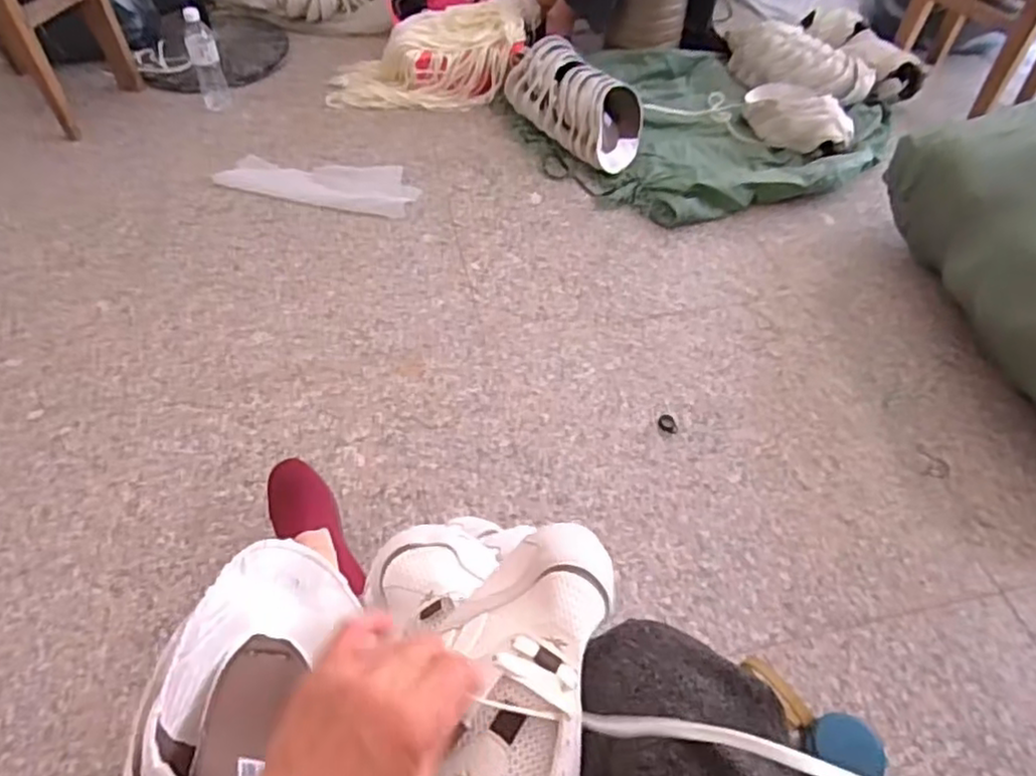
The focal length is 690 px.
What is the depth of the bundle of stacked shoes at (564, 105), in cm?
158.1
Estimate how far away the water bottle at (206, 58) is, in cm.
154.2
